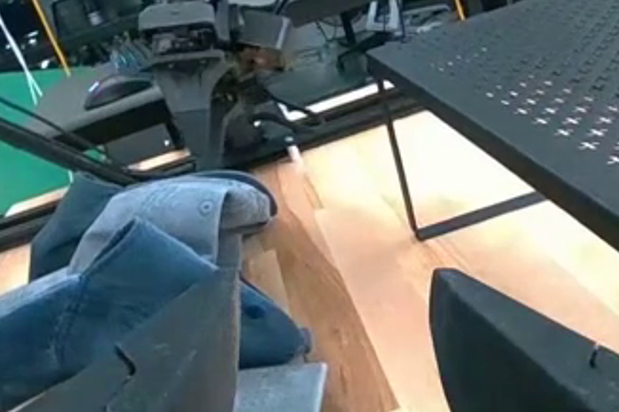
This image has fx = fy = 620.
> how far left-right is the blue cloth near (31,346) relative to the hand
14.6 centimeters to the left
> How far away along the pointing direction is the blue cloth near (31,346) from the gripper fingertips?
17.9 centimeters
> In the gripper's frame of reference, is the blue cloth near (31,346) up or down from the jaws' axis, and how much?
13.7 centimeters down
